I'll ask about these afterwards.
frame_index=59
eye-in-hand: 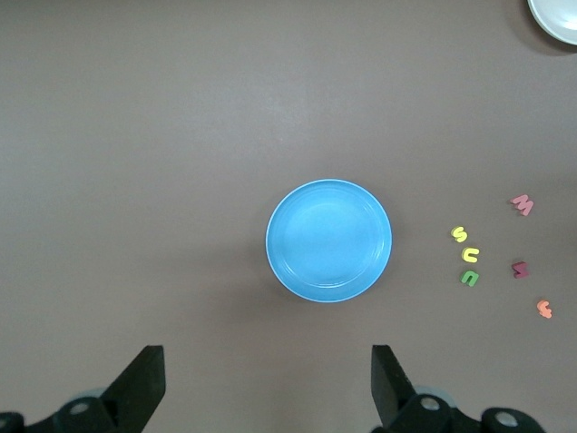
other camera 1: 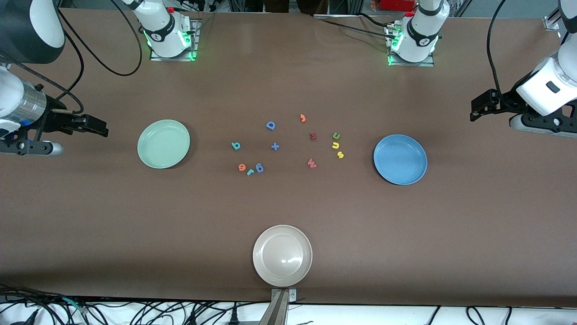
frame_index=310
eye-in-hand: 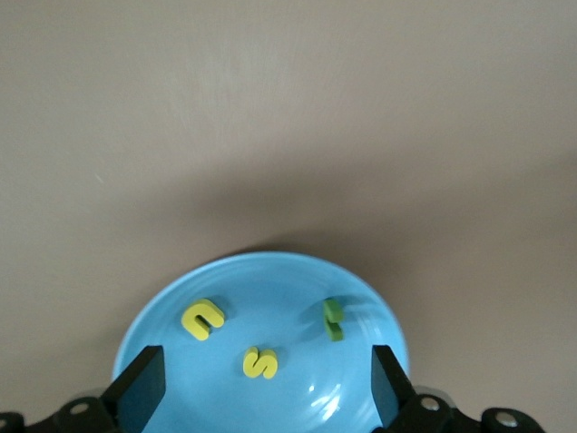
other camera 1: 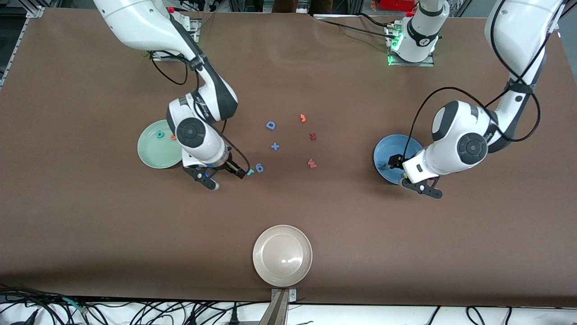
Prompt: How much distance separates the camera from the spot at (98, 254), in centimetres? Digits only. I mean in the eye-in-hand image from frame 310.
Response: 23.0

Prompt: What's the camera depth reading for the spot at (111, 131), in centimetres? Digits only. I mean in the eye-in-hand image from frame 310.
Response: 21.6

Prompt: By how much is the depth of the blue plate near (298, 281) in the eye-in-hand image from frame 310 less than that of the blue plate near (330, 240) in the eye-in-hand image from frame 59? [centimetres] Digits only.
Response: 32.8

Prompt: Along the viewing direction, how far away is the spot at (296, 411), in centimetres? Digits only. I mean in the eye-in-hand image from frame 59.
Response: 61.3

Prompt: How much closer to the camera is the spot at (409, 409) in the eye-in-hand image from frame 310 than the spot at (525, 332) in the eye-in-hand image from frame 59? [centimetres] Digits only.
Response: 49.9

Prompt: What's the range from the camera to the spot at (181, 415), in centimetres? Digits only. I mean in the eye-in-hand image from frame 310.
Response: 25.0

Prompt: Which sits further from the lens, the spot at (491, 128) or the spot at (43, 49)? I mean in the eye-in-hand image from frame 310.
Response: spot at (491, 128)

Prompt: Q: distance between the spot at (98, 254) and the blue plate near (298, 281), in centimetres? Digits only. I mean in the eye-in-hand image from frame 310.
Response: 13.3

